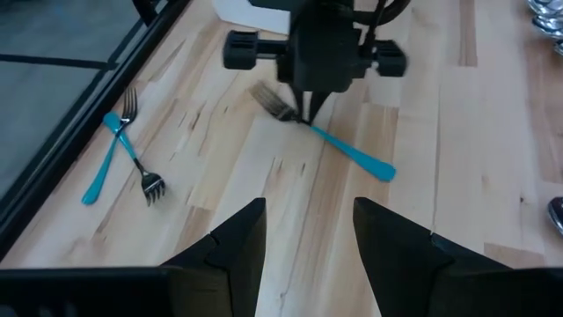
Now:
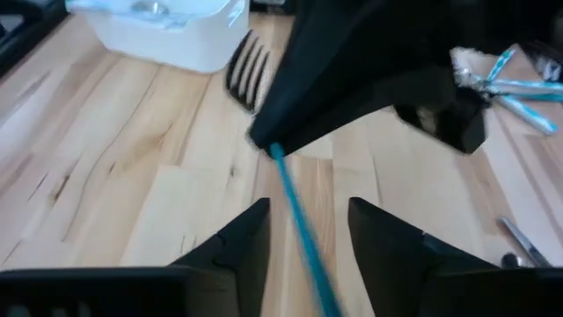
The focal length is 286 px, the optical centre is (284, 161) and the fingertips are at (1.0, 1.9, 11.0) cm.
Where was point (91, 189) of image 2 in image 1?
[213, 123]
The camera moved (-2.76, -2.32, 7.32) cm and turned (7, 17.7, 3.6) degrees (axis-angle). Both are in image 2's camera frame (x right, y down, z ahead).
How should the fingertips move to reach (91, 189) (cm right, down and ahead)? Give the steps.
In image 1: (213, 123)
Lens distortion: small
Without the rotation = (213, 123) rotated by (-7, -17.7, -3.6) degrees = (107, 164)
Shift in y = 164 − 189 = -25 px
Pixels from centre = 164 − 161 = 3 px
Depth = (focal length × move down − pixels from centre × move ahead) ÷ shift = (286 × (-2.32) − 3 × 7.32) ÷ (-25) = (-663.52 − 21.96) ÷ (-25) = -685.48 ÷ (-25) = 27.4 cm
Right of the camera ≈ -18.8 cm
Down from the camera ≈ 2.7 cm
From the fingertips = (right, down, depth) − fingertips = (-18.8, 2.7, 27.4) − (1.0, 1.9, 11.0) = (-19.8, 0.8, 16.4) cm
Between the fingers? no
